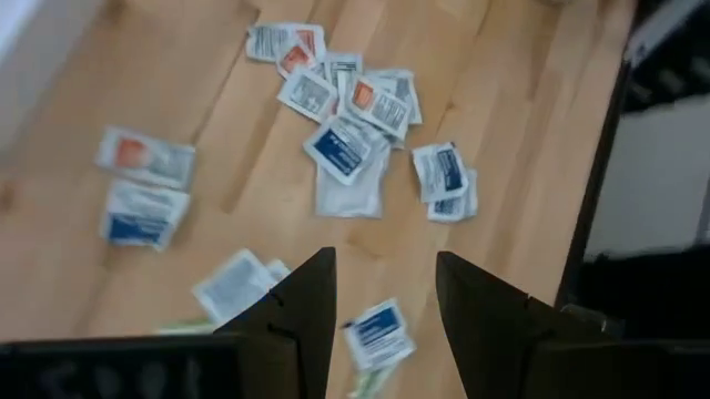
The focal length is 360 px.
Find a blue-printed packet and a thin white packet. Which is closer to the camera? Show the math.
Blue-printed packet: pixel (146, 210), depth ≈ 25.1 cm
Thin white packet: pixel (308, 94), depth ≈ 28.6 cm
Comparison: 25.1 < 28.6
Closer: blue-printed packet
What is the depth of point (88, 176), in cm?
24.0
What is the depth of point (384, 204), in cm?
31.0
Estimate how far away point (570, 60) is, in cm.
38.8
